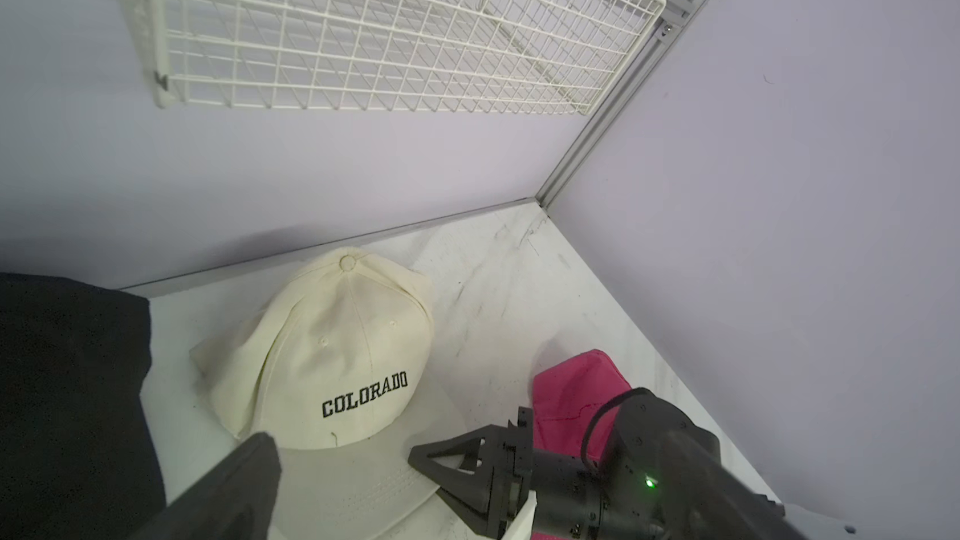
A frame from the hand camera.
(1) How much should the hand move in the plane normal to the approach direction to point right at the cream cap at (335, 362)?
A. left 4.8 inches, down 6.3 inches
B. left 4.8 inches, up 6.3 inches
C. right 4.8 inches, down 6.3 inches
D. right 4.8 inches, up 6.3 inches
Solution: A. left 4.8 inches, down 6.3 inches
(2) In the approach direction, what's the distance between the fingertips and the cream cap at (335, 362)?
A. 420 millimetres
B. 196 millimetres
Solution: B. 196 millimetres
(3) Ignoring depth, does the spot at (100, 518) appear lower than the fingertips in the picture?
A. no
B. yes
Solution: B. yes
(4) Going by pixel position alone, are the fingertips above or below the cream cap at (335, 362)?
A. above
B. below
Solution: B. below
